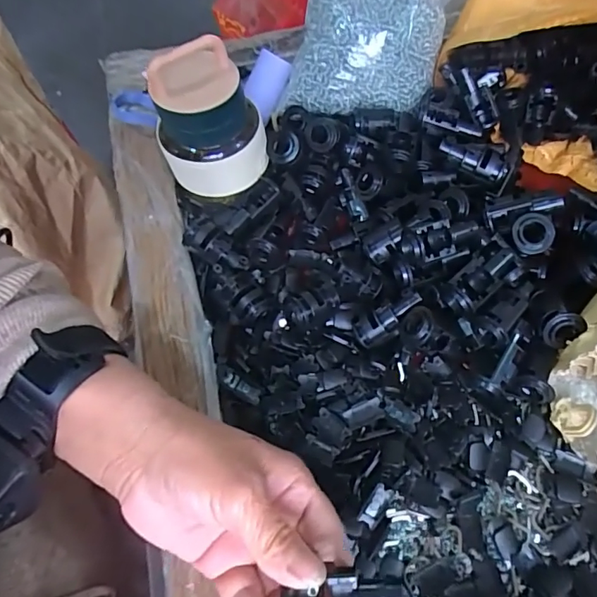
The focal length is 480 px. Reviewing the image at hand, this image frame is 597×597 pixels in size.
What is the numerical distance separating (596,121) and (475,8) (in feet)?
0.47

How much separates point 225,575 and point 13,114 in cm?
76.3

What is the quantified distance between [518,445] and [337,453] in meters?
0.12

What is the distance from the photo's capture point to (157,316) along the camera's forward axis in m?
0.36

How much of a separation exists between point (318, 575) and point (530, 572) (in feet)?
0.45

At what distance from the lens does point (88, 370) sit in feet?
0.87

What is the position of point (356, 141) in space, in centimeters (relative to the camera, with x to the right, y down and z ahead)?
(4.7, -12.6, 36.2)

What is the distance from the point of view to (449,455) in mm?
295

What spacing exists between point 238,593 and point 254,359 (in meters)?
0.13

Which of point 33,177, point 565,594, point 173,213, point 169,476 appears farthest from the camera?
point 33,177

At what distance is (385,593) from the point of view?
222 mm

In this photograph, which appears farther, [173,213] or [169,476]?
[173,213]

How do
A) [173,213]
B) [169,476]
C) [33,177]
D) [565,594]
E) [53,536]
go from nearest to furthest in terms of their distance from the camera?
[169,476], [565,594], [53,536], [173,213], [33,177]

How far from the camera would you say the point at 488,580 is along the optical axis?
27.4 centimetres

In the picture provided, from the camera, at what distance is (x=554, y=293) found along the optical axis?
300mm

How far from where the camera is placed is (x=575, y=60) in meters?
0.36

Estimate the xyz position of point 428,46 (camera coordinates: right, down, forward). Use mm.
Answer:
(107, -209, 359)

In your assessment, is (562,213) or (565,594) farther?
(562,213)

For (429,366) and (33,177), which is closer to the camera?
(429,366)

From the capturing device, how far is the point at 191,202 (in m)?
0.39

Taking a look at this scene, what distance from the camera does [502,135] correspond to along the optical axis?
0.38 metres

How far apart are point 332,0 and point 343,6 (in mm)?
16

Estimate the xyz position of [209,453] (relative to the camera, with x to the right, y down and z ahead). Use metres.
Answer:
(-0.038, 0.069, 0.237)
